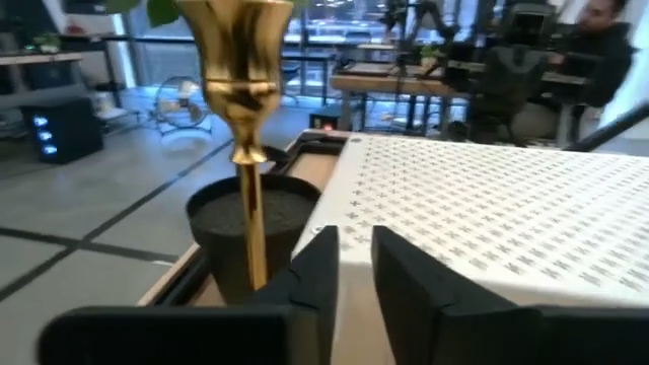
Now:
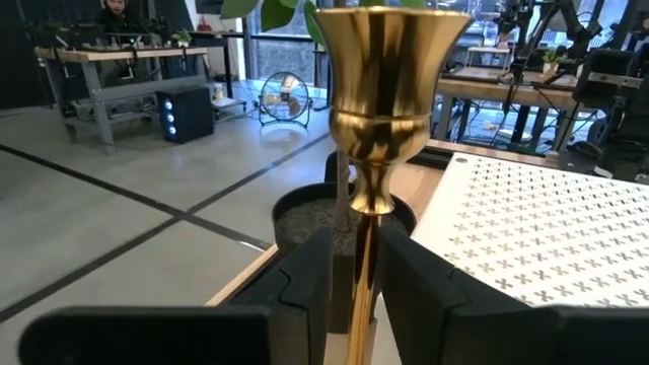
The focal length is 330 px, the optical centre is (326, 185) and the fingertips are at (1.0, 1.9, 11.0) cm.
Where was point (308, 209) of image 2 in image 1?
[223, 203]
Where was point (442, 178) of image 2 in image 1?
[340, 157]
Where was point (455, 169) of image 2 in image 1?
[351, 148]
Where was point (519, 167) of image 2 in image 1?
[403, 141]
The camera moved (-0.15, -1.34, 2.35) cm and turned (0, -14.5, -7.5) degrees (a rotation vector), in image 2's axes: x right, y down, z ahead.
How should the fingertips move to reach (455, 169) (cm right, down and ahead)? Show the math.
Match in image 1: (351, 148)
Lens distortion: small
Without the rotation = (351, 148) rotated by (0, 14.5, 7.5) degrees = (443, 155)
Disparity in y = 155 - 169 = -14 px
Pixels from centre = 155 - 185 = -30 px
Depth = (focal length × move down - pixels from centre × move ahead) / disparity = (330 × (-1.34) - (-30) × 2.35) / (-14) = (-442.2 - (-70.5)) / (-14) = -371.7 / (-14) = 26.6 cm
Right of the camera = (x - centre x) × depth / focal length = (455 - 326) × 26.6 / 330 = 10.4 cm
Down from the camera = (y - centre y) × depth / focal length = (169 - 185) × 26.6 / 330 = -1.3 cm
From the fingertips = (right, down, depth) - fingertips = (10.4, -1.3, 26.6) - (1.0, 1.9, 11.0) = (9.4, -3.2, 15.6) cm
Between the fingers? no
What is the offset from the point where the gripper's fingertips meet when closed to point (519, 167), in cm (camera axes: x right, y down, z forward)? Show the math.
Match in image 1: (403, 141)
Lens distortion: small, but the shift is too small to rely on once the turn is undone
Estimated depth ≈ 28.1 cm
Right of the camera ≈ 16.6 cm
Down from the camera ≈ -1.5 cm
From the fingertips = (right, down, depth) - fingertips = (16.6, -1.5, 28.1) - (1.0, 1.9, 11.0) = (15.6, -3.4, 17.1) cm
Between the fingers? no
